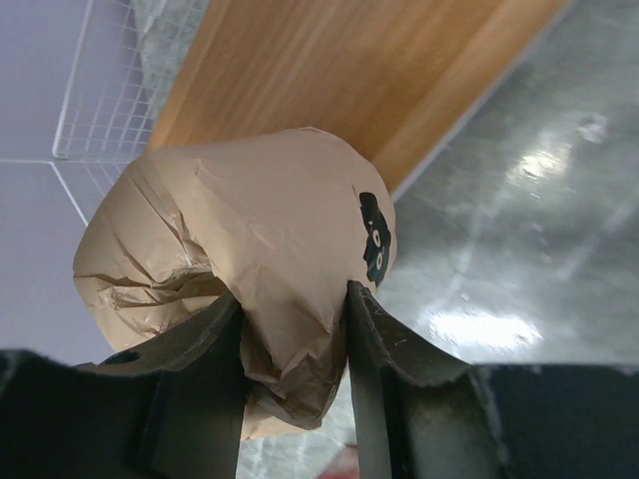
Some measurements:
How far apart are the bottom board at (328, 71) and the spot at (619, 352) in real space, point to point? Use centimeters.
20.6

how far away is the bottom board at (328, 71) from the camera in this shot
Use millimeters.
227

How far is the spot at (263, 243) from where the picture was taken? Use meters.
0.116

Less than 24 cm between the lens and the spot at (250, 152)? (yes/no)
Yes.

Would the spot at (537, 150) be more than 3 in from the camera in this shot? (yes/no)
Yes.

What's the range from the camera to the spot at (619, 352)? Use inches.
7.0

